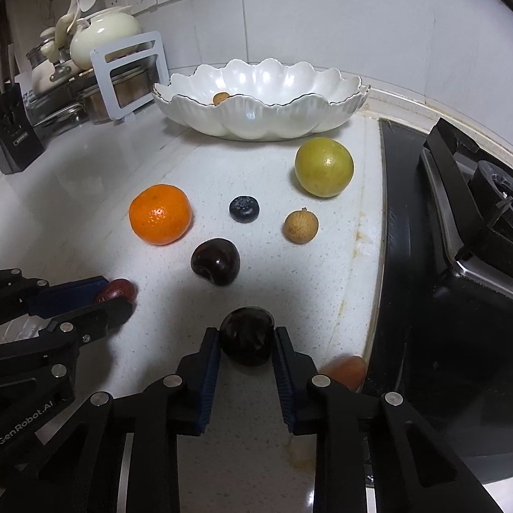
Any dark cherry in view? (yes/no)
Yes
